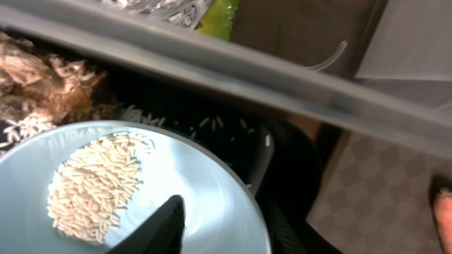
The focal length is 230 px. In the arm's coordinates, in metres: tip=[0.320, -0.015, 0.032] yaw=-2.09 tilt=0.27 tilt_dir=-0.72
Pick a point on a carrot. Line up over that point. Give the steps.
Carrot: pixel (441, 196)
Where the gripper would land: (222, 173)
Offset right in the image ≈ 0.128 m
Offset up in the image ≈ -0.013 m
Image right, in the arm's axes = (cos(yaw), sin(yaw)) = (cos(-2.09), sin(-2.09)) = (-0.496, -0.868)
Image up, in the arm's axes = (-sin(yaw), cos(yaw)) = (0.868, -0.496)
Move = offset right × image right + offset up × image up = 0.128 × (-0.496, -0.868) + (-0.013) × (0.868, -0.496) = (-0.075, -0.105) m
Target = tip + move = (0.320, -0.015) + (-0.075, -0.105) = (0.245, -0.120) m
Length of the move = √((-0.075)² + (-0.105)²) = 0.129 m
Already lined up (within 0.02 m)? 0.129 ≥ 0.02, so no
